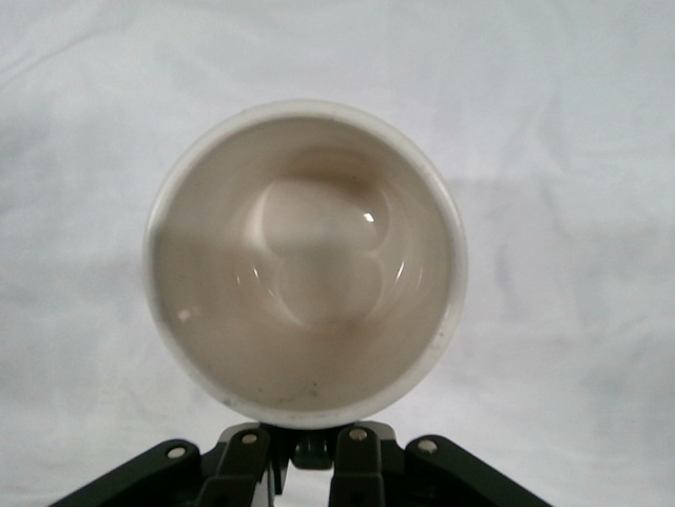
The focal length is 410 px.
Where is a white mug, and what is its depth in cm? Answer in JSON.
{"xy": [306, 243], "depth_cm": 19.1}
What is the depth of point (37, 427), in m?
0.320
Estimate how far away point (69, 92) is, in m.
0.279
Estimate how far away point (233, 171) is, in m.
0.152
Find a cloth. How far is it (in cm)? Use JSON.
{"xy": [538, 102], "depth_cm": 24.3}
